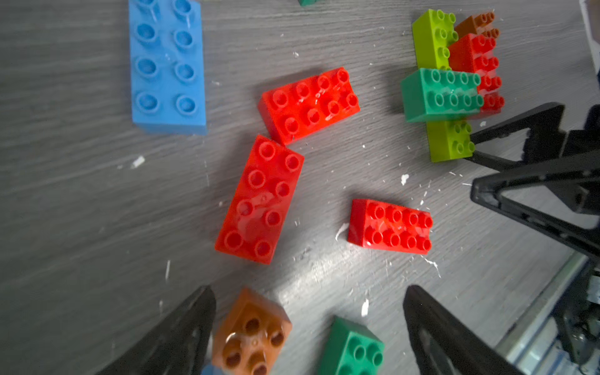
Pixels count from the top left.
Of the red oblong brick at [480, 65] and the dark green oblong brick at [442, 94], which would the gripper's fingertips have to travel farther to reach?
red oblong brick
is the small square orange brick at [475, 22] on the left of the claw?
no
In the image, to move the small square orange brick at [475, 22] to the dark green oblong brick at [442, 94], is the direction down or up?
down
